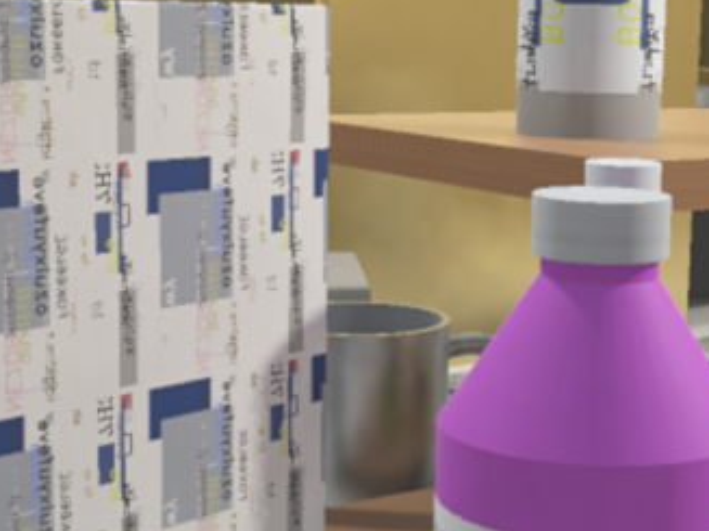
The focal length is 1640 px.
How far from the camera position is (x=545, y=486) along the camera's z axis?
0.330 metres

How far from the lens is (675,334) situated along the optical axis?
1.127 ft

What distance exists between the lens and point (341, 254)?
881mm

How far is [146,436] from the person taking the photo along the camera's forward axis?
41.3 cm

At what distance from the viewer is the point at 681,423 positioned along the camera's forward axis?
333 mm

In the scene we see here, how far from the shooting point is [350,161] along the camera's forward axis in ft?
1.869
